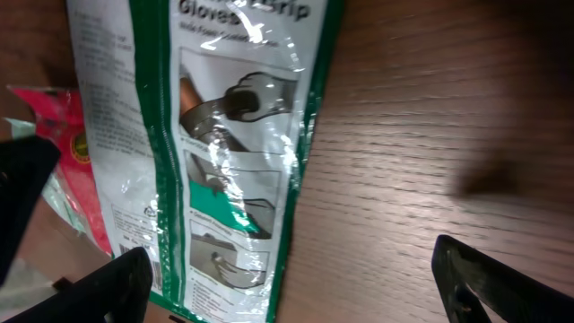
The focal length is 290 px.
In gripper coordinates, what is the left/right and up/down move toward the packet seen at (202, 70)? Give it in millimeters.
left 32 / up 56
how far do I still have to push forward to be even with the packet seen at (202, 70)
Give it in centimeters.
4.3
